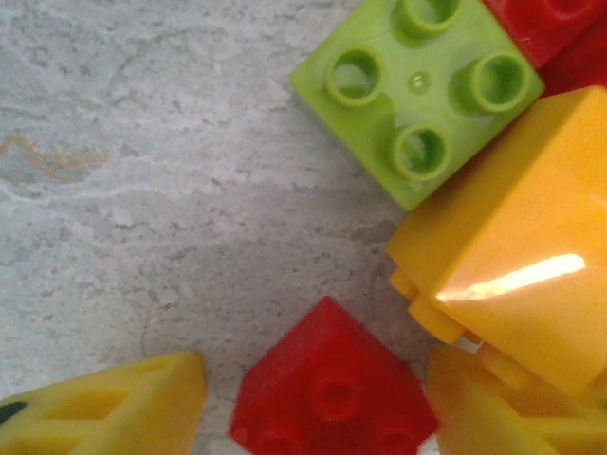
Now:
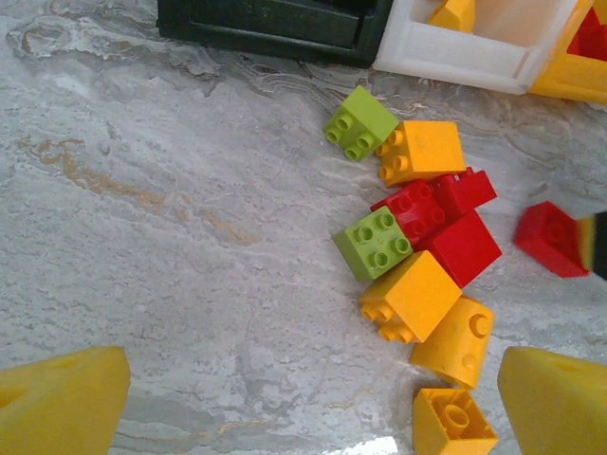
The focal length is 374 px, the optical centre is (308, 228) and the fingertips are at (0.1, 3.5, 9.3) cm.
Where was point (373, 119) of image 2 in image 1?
out of view
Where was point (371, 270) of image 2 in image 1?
[394, 190]
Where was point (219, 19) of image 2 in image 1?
out of view
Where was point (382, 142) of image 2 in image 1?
out of view
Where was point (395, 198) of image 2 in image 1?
out of view
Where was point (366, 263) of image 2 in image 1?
[376, 172]
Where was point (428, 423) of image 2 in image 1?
out of view
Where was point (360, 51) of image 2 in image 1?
out of view
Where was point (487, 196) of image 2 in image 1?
out of view
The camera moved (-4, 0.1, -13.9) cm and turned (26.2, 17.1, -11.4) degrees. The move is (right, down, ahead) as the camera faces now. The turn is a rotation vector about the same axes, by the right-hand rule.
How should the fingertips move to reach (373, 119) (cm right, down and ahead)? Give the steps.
Match in image 1: out of view, so can't triangulate
Depth ~ 20.9 cm
Right of the camera = (x - centre x) * depth / focal length = (373 - 308) * 20.9 / 374 = 3.6 cm
Down from the camera = (y - centre y) * depth / focal length = (119 - 228) * 20.9 / 374 = -6.1 cm
From the fingertips = (right, down, depth) - fingertips = (3.6, -6.1, 20.9) - (0.1, 3.5, 9.3) = (3.5, -9.6, 11.6) cm
Between the fingers? no
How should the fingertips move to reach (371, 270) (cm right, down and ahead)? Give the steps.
Match in image 1: (394, 190)
Lens distortion: small
With the camera's turn undone = (394, 190) rotated by (-26.2, -17.1, 11.4) degrees = (270, 374)
Shift in y = 374 - 270 = 104 px
Pixels from centre = 374 - 228 = 146 px
Depth = (focal length * move down - pixels from centre * move ahead) / shift = (374 * 0.1 - 146 * (-13.9)) / 104 = (37.4 - (-2029.4)) / 104 = 2066.8 / 104 = 19.9 cm
Right of the camera = (x - centre x) * depth / focal length = (371 - 308) * 19.9 / 374 = 3.4 cm
Down from the camera = (y - centre y) * depth / focal length = (270 - 228) * 19.9 / 374 = 2.2 cm
From the fingertips = (right, down, depth) - fingertips = (3.4, 2.2, 19.9) - (0.1, 3.5, 9.3) = (3.3, -1.3, 10.6) cm
Between the fingers? no
